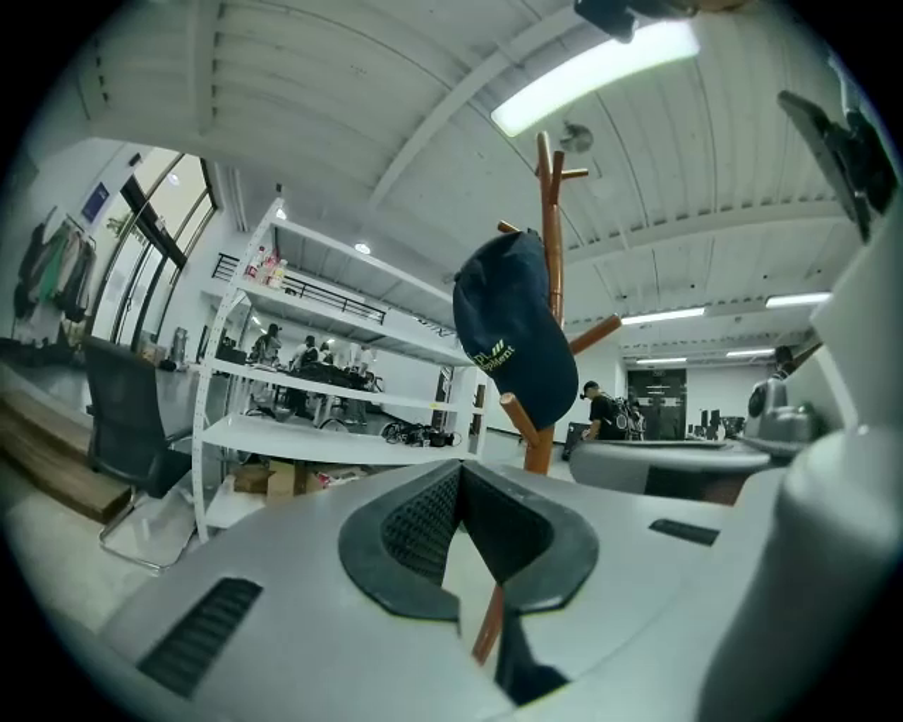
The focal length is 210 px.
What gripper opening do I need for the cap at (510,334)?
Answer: I'd put it at 10.9 centimeters.
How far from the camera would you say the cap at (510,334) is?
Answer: 22.6 centimeters or so.
